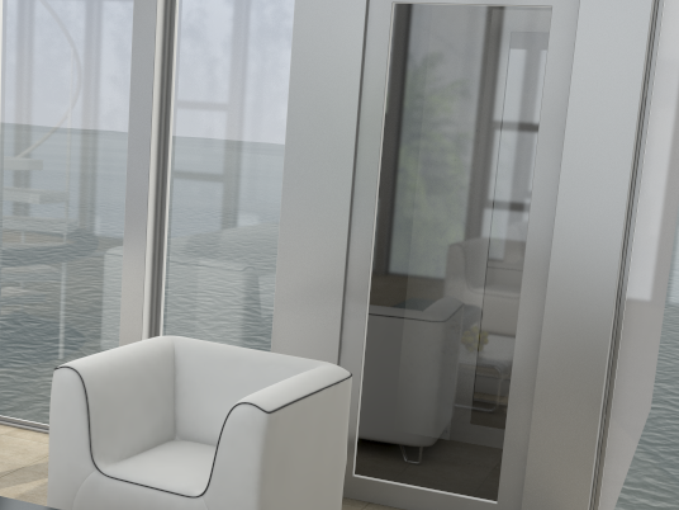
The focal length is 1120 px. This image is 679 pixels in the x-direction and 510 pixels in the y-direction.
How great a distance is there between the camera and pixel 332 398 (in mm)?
3752

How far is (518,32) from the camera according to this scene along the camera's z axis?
14.1 feet

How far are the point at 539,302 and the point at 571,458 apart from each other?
609 millimetres

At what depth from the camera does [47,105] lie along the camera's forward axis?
508 cm

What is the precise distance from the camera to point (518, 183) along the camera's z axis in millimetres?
4331

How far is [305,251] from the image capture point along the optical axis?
460 cm

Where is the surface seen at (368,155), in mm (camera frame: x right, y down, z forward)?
(110, -391, 4502)

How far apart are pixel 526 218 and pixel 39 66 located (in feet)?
7.55

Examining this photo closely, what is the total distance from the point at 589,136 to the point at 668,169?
316mm

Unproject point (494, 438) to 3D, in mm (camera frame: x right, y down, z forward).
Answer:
(611, 723, 4443)

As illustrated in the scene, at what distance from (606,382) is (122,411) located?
185 centimetres

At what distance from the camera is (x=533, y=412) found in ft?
14.3

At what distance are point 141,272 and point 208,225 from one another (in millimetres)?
359

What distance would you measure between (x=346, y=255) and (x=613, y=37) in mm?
1286

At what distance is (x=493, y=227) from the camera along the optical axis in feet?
14.3

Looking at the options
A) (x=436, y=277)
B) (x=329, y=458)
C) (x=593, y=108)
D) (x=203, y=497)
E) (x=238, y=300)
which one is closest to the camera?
(x=203, y=497)

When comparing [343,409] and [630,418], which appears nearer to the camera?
[343,409]

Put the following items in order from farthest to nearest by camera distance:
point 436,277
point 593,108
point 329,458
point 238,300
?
1. point 238,300
2. point 436,277
3. point 593,108
4. point 329,458

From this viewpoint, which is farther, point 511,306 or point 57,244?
point 57,244

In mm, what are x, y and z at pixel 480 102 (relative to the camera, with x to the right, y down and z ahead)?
(531, -574, 4352)

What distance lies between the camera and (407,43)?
442 cm

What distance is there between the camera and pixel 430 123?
174 inches

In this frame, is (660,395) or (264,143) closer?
(660,395)
